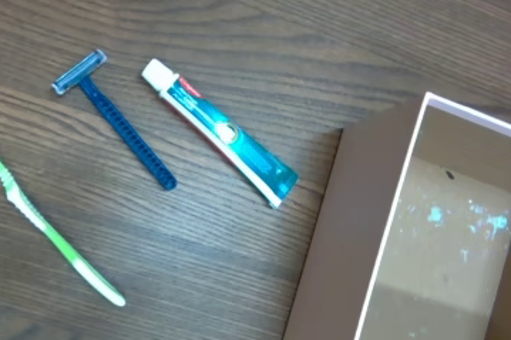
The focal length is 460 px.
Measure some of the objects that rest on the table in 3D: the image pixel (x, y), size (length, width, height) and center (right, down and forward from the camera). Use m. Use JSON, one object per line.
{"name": "blue razor", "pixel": [80, 74], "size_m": [0.111, 0.042, 0.018], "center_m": [-0.093, -0.035, 0.341]}
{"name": "toothpaste tube", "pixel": [274, 178], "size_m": [0.141, 0.028, 0.022], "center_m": [-0.027, -0.029, 0.360]}

